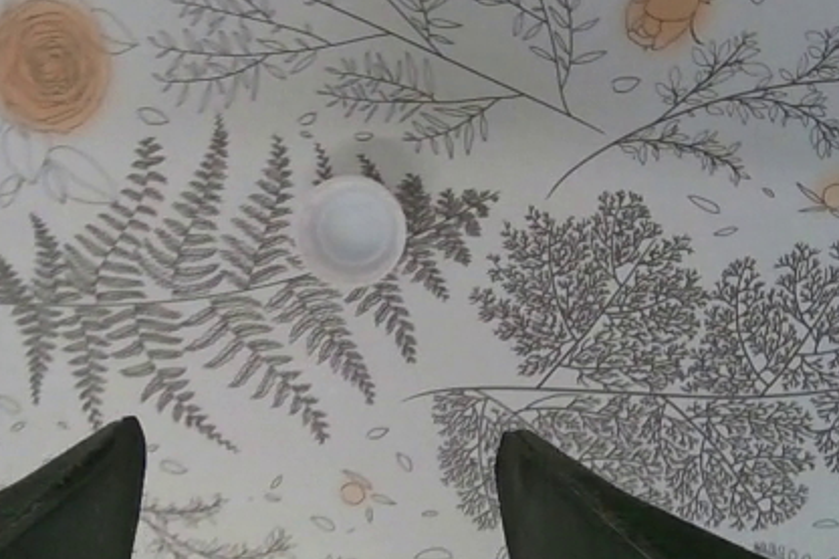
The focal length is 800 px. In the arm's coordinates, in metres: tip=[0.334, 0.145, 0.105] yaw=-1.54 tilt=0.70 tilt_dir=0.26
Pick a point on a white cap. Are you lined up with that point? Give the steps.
White cap: pixel (351, 229)
Spot straight below the gripper: (380, 348)
Error right in the image: about -0.008 m
Error up in the image: about 0.036 m
Image right, in the arm's axes = (cos(yaw), sin(yaw)) = (cos(-1.54), sin(-1.54)) = (0.031, -1.000)
Image up, in the arm's axes = (-sin(yaw), cos(yaw)) = (1.000, 0.031)
Move = error right * image right + error up * image up = -0.008 * (0.031, -1.000) + 0.036 * (1.000, 0.031) = (0.036, 0.009) m
Goal = tip + move = (0.334, 0.145) + (0.036, 0.009) = (0.370, 0.154) m
Distance to move = sqrt(0.036^2 + 0.009^2) = 0.037 m
Lined up (within 0.02 m)? 0.037 >= 0.02, so no
